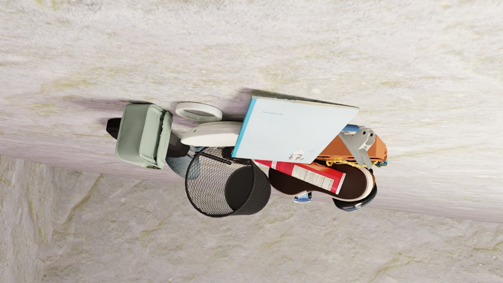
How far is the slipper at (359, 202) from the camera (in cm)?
98.7
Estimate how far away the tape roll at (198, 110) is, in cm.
71.8
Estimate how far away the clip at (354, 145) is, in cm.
70.0
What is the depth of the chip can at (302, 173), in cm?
85.8
